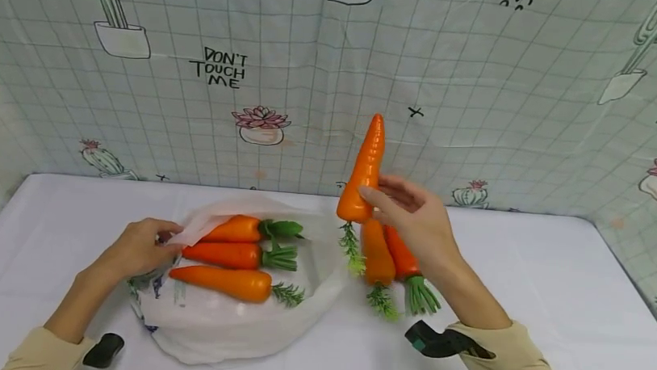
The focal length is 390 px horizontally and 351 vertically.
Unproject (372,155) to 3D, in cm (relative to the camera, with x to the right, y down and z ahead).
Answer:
(5.2, -4.0, 48.2)

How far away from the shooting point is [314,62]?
474mm

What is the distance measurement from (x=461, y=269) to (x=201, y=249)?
13.44 inches

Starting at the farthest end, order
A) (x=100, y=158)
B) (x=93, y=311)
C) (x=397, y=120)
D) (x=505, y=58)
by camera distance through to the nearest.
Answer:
(x=100, y=158)
(x=397, y=120)
(x=505, y=58)
(x=93, y=311)

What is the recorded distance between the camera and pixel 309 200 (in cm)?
68.1

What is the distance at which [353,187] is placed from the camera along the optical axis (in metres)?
0.472

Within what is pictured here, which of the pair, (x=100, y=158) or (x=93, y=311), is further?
(x=100, y=158)

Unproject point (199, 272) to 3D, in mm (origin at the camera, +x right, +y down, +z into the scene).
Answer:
(-179, 134, 538)

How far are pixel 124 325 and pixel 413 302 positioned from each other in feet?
1.280

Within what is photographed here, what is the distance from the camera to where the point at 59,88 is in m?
0.483

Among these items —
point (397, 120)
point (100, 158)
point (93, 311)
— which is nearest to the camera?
point (93, 311)

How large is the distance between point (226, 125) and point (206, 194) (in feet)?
0.582

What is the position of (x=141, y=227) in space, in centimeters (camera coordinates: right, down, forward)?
(-23.9, 6.1, 48.5)

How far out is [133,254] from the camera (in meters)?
0.447

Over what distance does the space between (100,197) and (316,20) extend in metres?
0.466

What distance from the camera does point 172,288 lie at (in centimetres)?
53.7

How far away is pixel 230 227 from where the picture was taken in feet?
1.857

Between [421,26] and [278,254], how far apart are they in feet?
1.222

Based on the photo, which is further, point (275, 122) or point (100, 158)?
point (100, 158)

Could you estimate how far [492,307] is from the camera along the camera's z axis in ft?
1.329

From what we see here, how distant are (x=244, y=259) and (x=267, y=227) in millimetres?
59

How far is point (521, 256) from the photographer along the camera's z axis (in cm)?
68.8

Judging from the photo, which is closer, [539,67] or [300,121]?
[539,67]
